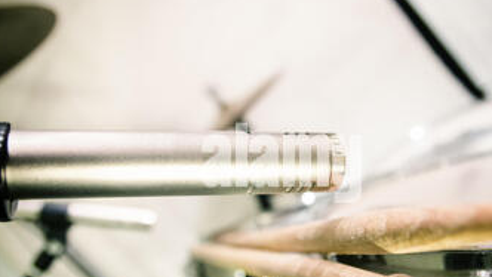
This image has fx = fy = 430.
Report the point-to-point distance between the surface at (x=0, y=174) and the microphone located at (x=171, y=163).
Answer:
approximately 5.7 cm
I want to know how far the surface at (x=0, y=174) is from the camera.
Answer:
approximately 14.0 cm
Estimate how far the surface at (x=254, y=159) lies from the surface at (x=123, y=181) in the physical scene.
Answer:
approximately 4.2 cm
what is distance of the microphone located at (x=171, y=163) to the camera
Answer:
approximately 13.5 cm
Report the depth value at the surface at (x=254, y=159).
Answer:
approximately 13.1 cm
